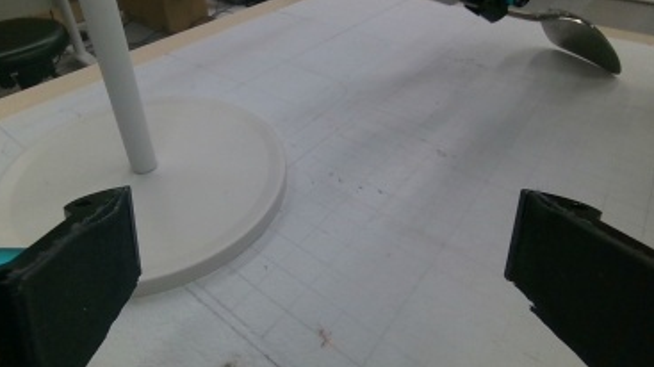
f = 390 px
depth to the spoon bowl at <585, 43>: 0.421m
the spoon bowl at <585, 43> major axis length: 0.089m
